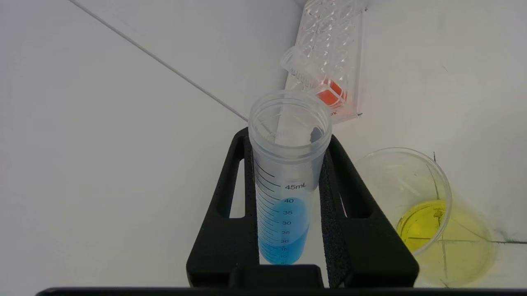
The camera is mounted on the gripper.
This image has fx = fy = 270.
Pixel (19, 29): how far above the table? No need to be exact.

15 inches

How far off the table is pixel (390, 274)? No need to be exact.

9 inches

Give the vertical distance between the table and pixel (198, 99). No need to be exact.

6 inches

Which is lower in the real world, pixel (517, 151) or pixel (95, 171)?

Pixel (517, 151)

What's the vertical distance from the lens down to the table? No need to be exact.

11 inches

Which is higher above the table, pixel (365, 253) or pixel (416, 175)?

Pixel (365, 253)

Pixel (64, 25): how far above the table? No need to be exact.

14 inches

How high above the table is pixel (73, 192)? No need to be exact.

10 inches

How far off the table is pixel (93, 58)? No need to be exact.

12 inches

